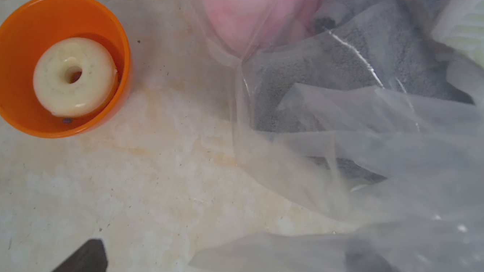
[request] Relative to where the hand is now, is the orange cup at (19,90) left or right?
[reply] left
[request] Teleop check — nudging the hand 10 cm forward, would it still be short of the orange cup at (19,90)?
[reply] yes
